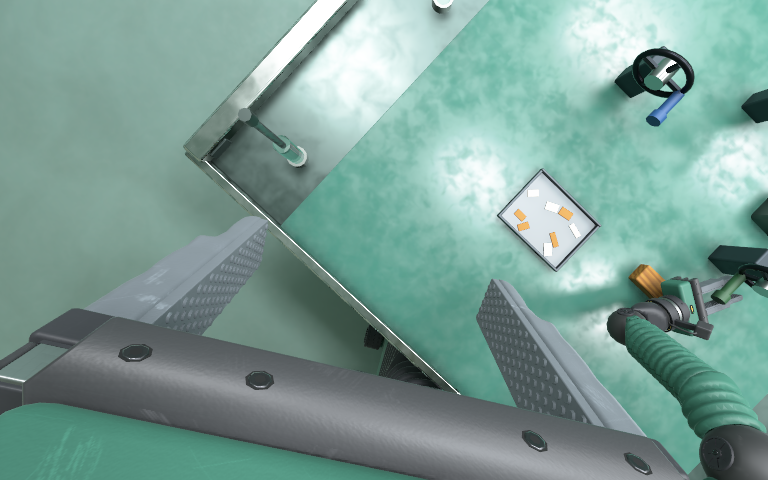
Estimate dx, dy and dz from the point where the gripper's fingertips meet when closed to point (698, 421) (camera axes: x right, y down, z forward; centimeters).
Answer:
(43.3, 23.2, 32.9)

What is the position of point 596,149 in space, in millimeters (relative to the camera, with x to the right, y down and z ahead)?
(477, -203, 845)

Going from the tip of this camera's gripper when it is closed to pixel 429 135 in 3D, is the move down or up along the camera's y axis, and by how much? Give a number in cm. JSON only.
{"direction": "up", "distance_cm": 24.7}

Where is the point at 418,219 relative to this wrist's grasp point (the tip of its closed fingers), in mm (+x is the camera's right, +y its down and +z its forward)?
(81, -62, 659)

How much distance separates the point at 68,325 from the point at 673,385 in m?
0.744

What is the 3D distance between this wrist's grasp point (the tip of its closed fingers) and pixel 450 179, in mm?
690

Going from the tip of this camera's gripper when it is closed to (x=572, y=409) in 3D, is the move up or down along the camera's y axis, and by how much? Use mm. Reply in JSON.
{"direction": "down", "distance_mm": 32}

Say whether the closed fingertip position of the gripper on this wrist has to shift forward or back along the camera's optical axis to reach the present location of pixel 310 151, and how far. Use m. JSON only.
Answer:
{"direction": "forward", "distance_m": 0.648}

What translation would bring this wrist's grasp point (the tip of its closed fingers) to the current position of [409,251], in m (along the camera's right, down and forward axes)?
(0.061, 0.010, 0.663)

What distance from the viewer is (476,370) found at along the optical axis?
867mm

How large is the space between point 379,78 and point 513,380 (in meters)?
0.801

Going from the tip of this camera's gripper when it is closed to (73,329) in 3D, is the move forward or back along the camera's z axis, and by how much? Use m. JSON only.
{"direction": "back", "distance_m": 0.109}

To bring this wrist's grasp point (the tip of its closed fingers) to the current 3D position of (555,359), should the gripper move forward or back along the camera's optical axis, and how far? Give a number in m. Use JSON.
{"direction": "back", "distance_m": 0.061}

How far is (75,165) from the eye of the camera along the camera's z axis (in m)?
1.650

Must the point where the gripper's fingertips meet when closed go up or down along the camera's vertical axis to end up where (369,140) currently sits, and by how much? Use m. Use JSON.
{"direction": "up", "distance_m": 0.236}

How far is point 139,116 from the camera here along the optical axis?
1644mm

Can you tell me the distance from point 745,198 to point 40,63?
2.519 meters

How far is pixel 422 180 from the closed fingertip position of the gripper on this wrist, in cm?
67.7

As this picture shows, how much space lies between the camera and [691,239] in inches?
33.92

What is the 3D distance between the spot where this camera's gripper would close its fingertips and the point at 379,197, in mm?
664
